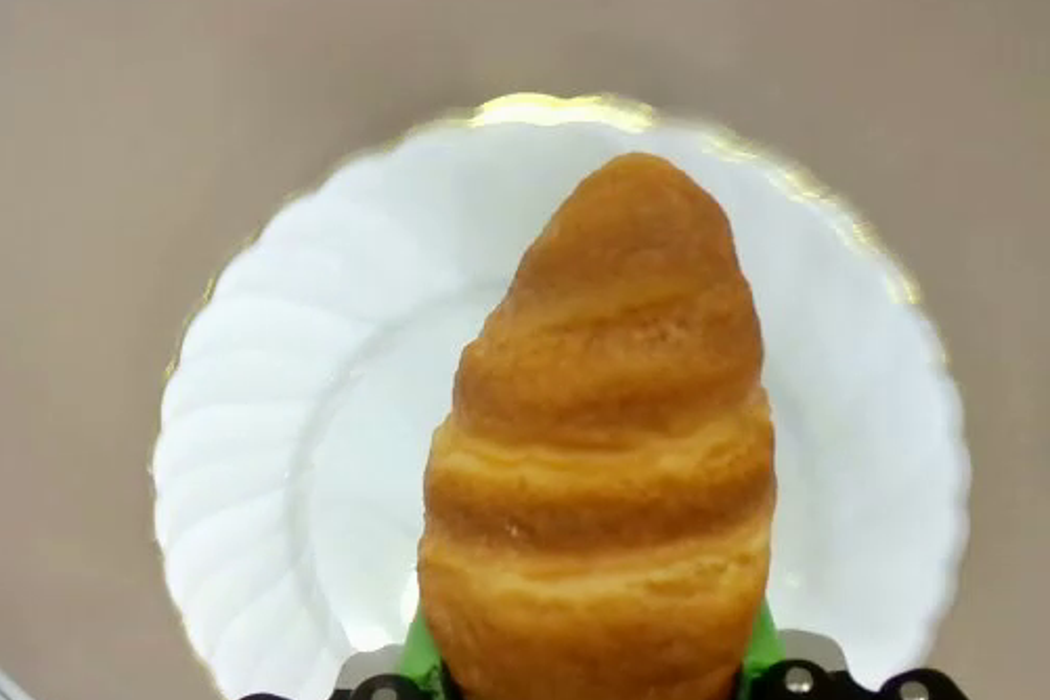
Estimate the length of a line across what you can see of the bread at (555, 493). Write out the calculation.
True span ~ 5.2 cm
Endpoints: (425, 480), (769, 516)
Span in the image = sqrt((769 - 425)**2 + (516 - 480)**2) = 346 px
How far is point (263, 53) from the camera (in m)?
0.169
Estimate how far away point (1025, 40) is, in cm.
16.0
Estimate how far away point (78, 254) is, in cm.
18.5
